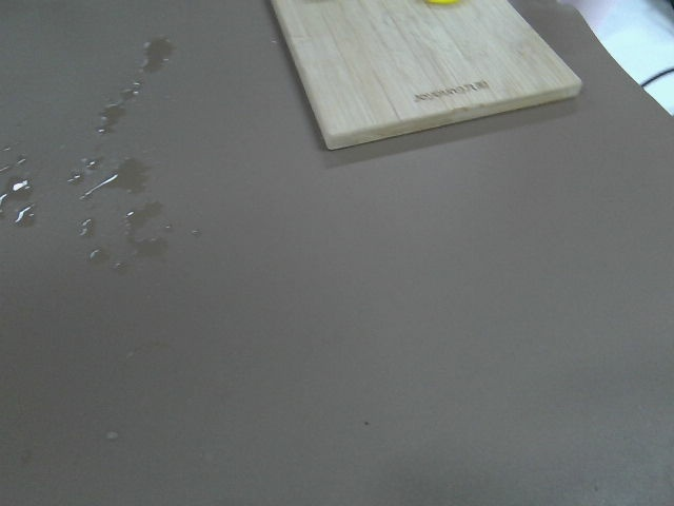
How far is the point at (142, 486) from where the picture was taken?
27.3 cm
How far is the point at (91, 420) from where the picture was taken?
29.4 cm
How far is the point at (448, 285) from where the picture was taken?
34.1 cm
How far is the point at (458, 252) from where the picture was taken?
35.6 cm
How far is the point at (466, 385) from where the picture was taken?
30.1 cm
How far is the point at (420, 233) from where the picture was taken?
36.6 cm
